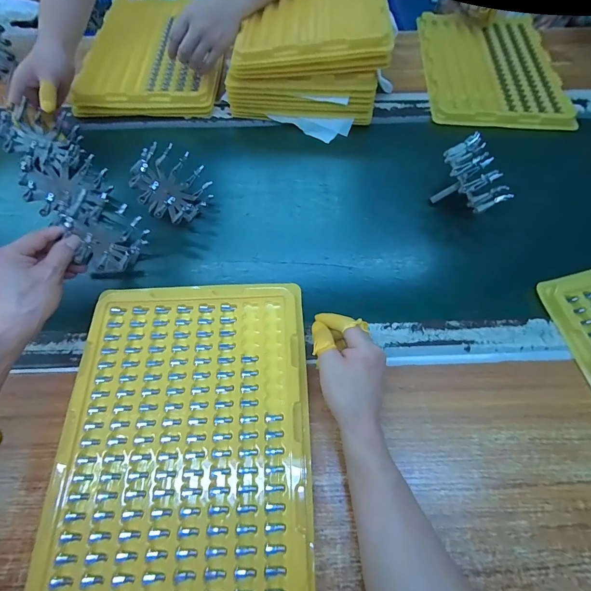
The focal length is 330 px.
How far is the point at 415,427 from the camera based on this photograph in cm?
38.8

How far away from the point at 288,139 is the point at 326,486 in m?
0.56

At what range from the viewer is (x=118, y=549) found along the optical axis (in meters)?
0.31

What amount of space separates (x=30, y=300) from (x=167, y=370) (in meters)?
0.16

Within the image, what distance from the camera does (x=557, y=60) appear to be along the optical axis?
2.393 feet

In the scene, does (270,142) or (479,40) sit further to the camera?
(479,40)

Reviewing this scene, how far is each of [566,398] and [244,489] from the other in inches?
15.42

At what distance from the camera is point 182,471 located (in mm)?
342

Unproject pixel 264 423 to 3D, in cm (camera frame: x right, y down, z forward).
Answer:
(-3.4, 14.0, 36.2)

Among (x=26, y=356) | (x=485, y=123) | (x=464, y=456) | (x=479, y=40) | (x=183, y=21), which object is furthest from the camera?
(x=479, y=40)

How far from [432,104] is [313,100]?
0.794 ft

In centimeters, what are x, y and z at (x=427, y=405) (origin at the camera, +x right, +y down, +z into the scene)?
(15.8, 13.2, 39.9)

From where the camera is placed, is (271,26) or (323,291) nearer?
(323,291)

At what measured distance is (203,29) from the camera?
0.55 m

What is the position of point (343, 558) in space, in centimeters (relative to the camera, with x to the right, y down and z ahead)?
(4.9, 26.4, 33.7)

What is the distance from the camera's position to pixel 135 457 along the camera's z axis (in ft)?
1.14

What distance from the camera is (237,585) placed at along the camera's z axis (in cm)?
30.5

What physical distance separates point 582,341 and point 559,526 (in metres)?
0.21

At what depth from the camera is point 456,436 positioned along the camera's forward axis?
1.259ft

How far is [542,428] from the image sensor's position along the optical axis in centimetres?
39.1

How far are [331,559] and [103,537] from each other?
0.729ft

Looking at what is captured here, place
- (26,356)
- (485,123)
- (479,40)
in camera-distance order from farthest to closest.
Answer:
(479,40) > (485,123) > (26,356)

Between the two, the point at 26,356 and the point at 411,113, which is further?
the point at 411,113
